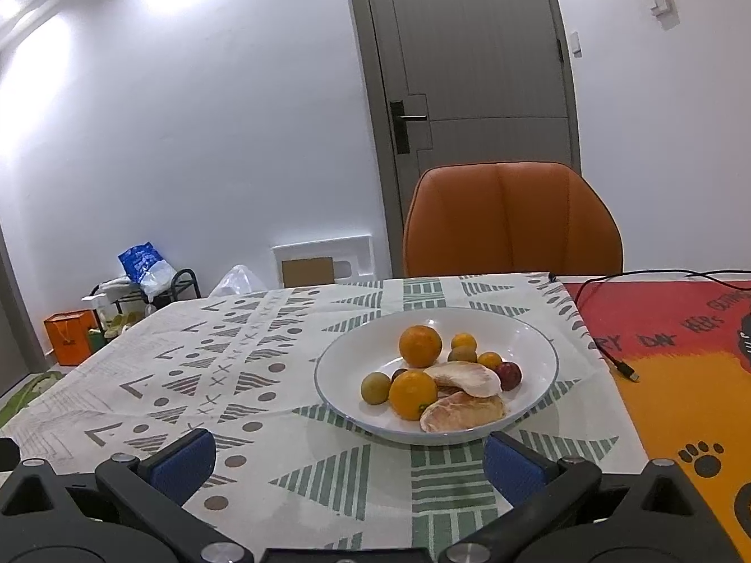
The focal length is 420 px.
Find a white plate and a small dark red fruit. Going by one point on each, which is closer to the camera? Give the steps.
White plate: pixel (364, 350), depth ≈ 41.3 cm
Small dark red fruit: pixel (514, 381), depth ≈ 33.4 cm
Compare the depths: 33.4 < 41.3
Closer to the camera: small dark red fruit
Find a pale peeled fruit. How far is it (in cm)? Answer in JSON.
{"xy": [473, 378], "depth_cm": 30.8}
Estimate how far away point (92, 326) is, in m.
2.246
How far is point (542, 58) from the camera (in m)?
1.353
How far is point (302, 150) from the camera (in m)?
1.726
